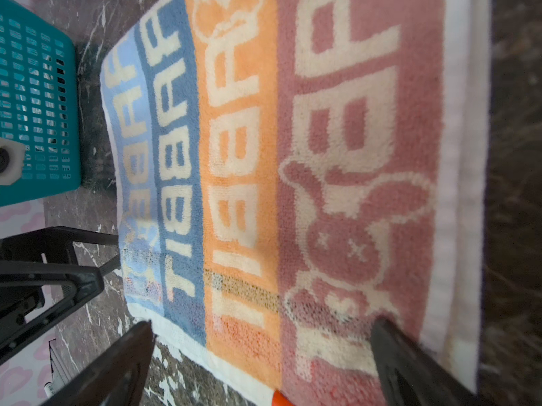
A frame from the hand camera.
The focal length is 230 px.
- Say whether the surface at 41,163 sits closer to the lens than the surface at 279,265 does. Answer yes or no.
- no
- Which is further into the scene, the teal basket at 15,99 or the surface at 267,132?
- the teal basket at 15,99
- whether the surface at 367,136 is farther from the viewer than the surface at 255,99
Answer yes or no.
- no
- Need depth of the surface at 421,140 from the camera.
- 82 mm
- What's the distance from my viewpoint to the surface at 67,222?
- 390 mm
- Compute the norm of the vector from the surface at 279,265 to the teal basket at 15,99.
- 353 mm
